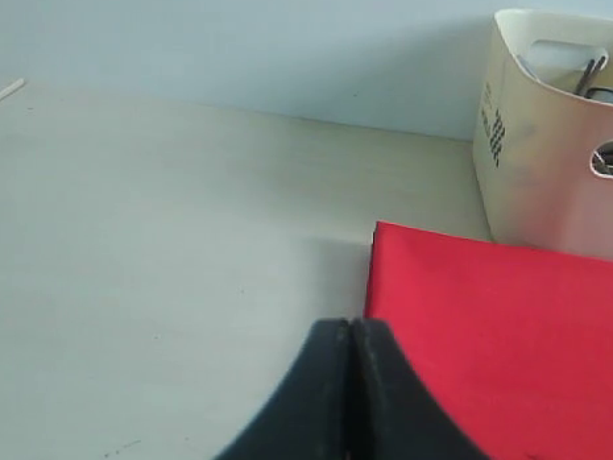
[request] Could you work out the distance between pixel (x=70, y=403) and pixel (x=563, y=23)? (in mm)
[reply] 510 millimeters
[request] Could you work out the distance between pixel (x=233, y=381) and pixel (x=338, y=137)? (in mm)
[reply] 345 millimeters
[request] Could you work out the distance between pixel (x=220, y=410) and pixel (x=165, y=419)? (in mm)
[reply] 28 millimeters
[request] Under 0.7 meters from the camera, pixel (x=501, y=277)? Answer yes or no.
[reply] yes
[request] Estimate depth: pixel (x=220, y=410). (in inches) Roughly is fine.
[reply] 14 inches
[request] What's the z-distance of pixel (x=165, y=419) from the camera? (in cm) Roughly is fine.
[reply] 35 centimeters
